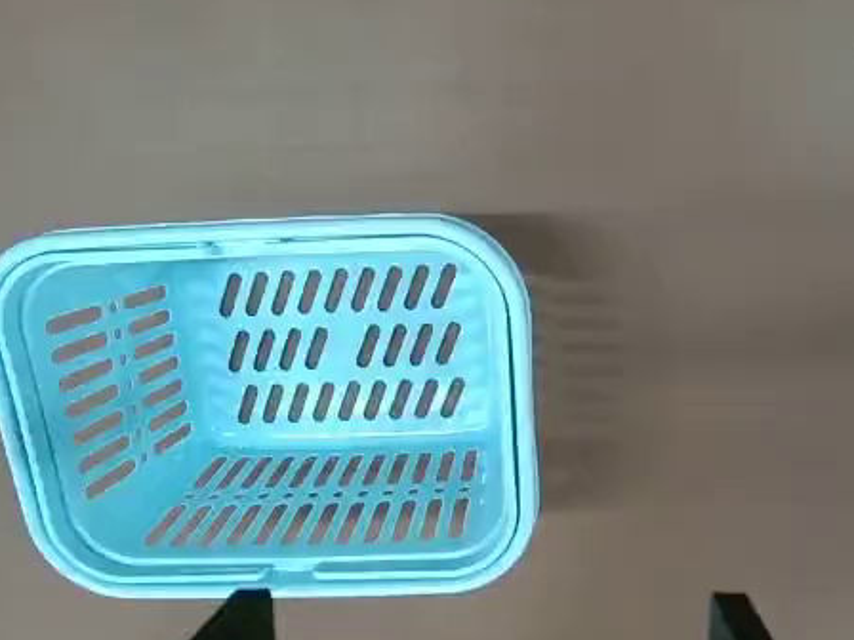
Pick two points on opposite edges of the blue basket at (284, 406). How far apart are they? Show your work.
Actual size: about 32.1 cm
Edges: (1, 421), (530, 398)
Size in pixels = sqrt((530 - 1)^2 + (421 - 398)^2) = 529 px
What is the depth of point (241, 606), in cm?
13.1
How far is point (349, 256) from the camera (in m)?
0.59
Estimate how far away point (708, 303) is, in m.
0.59
